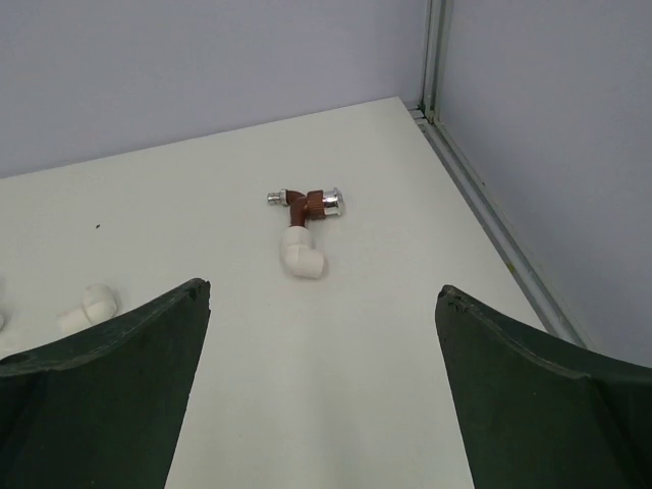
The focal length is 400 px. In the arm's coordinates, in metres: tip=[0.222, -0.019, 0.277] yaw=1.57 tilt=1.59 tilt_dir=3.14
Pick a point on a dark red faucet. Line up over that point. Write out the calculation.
Dark red faucet: pixel (308, 204)
Spot straight below the gripper: (364, 461)
Gap right in the image ≈ -0.053 m
Gap up in the image ≈ 0.294 m
Image right, in the arm's axes = (cos(yaw), sin(yaw)) = (cos(1.57), sin(1.57)) = (0.001, 1.000)
Image up, in the arm's axes = (-sin(yaw), cos(yaw)) = (-1.000, 0.001)
Move = gap right × image right + gap up × image up = -0.053 × (0.001, 1.000) + 0.294 × (-1.000, 0.001) = (-0.294, -0.053) m
New position = tip + move = (0.222, -0.019) + (-0.294, -0.053) = (-0.072, -0.072) m
Length of the move = √((-0.294)² + (-0.053)²) = 0.299 m
Lined up before moving (within 0.02 m)? 0.299 ≥ 0.02, so no
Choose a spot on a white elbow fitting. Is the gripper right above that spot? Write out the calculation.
White elbow fitting: pixel (302, 254)
Spot straight below the gripper: (364, 461)
Gap right in the image ≈ -0.056 m
Gap up in the image ≈ 0.207 m
Image right, in the arm's axes = (cos(yaw), sin(yaw)) = (cos(1.57), sin(1.57)) = (0.001, 1.000)
Image up, in the arm's axes = (-sin(yaw), cos(yaw)) = (-1.000, 0.001)
Move = gap right × image right + gap up × image up = -0.056 × (0.001, 1.000) + 0.207 × (-1.000, 0.001) = (-0.207, -0.056) m
New position = tip + move = (0.222, -0.019) + (-0.207, -0.056) = (0.015, -0.075) m
Length of the move = √((-0.207)² + (-0.056)²) = 0.214 m
Lined up (within 0.02 m)? 0.214 ≥ 0.02, so no
